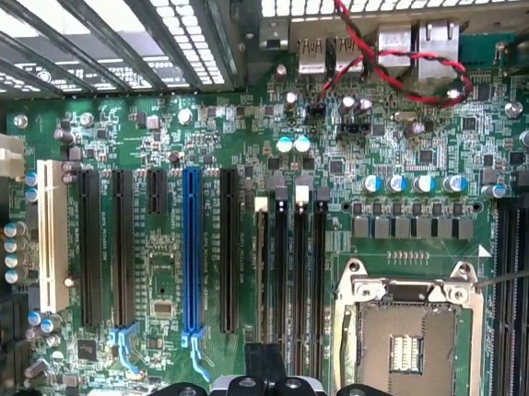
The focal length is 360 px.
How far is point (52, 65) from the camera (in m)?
0.166
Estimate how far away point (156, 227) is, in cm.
21.0
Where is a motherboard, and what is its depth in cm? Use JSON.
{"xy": [202, 225], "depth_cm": 20.6}
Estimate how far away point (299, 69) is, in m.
0.180
